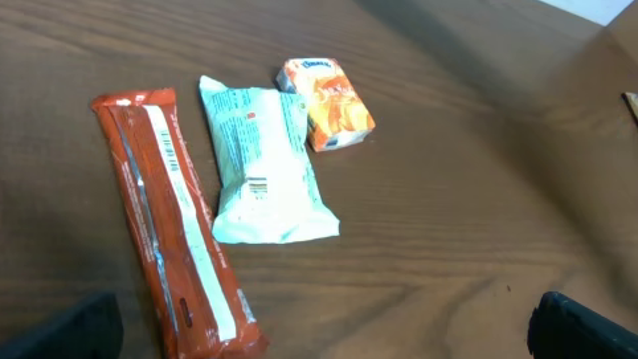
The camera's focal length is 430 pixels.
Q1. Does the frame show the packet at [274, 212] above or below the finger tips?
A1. In the frame, the packet at [274, 212] is above the finger tips.

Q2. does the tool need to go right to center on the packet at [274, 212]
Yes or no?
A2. no

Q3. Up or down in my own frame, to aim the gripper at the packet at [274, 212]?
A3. It's down.

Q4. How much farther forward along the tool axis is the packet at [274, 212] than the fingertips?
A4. 0.141 m ahead.

